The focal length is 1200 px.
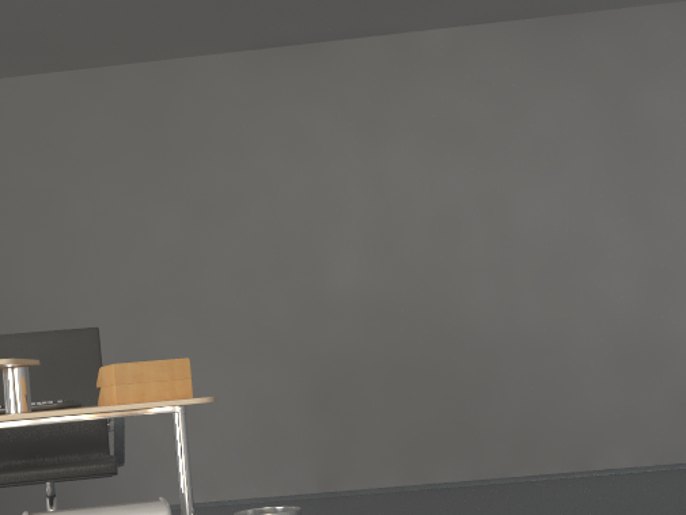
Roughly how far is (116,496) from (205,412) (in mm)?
808

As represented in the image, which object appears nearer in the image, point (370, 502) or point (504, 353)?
point (370, 502)

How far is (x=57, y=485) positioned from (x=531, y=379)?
3165 millimetres

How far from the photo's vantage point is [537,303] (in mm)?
7928

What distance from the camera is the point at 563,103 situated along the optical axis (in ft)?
26.4

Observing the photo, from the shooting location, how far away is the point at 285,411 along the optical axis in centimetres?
785

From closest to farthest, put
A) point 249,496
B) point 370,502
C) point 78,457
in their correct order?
point 78,457 → point 370,502 → point 249,496

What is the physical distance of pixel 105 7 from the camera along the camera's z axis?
22.5 feet

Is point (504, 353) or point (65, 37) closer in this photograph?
point (65, 37)

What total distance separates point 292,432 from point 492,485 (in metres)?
1.30

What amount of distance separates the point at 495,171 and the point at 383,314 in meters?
1.18

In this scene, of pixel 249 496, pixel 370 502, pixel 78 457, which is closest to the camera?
pixel 78 457

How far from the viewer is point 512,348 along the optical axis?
7.90 meters

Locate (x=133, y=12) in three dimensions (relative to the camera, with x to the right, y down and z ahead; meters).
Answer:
(-1.23, -1.44, 7.02)

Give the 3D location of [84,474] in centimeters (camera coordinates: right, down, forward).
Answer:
(-90, 76, 416)

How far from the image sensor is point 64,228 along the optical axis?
26.1 feet

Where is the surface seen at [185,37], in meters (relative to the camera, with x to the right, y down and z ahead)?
(-1.00, -1.40, 7.62)

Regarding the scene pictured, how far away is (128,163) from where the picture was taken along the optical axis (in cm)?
801

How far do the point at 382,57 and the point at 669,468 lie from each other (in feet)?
10.5

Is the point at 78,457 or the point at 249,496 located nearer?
the point at 78,457

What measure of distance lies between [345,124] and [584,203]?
1.63m

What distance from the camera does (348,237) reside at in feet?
26.1

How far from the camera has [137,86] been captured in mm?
8059
